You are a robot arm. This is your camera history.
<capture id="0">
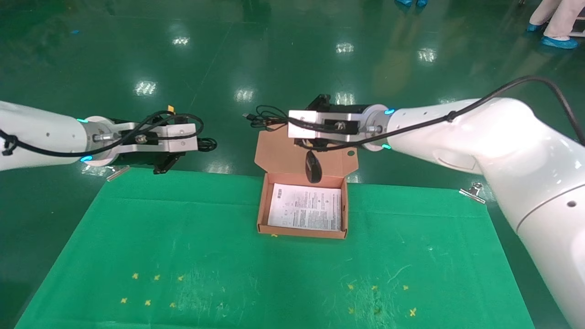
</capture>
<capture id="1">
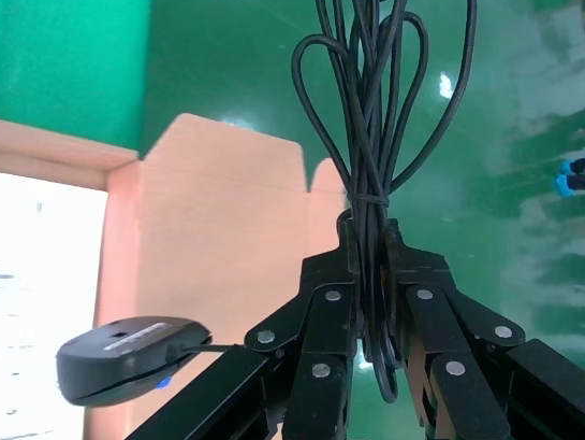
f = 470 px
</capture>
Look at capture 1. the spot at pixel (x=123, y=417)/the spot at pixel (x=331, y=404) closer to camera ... the spot at pixel (x=331, y=404)
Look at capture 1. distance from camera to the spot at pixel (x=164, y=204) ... 376 millimeters
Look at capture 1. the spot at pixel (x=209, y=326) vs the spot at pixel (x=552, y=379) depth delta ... 308 millimeters
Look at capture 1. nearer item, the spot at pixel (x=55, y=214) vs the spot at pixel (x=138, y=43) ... the spot at pixel (x=55, y=214)
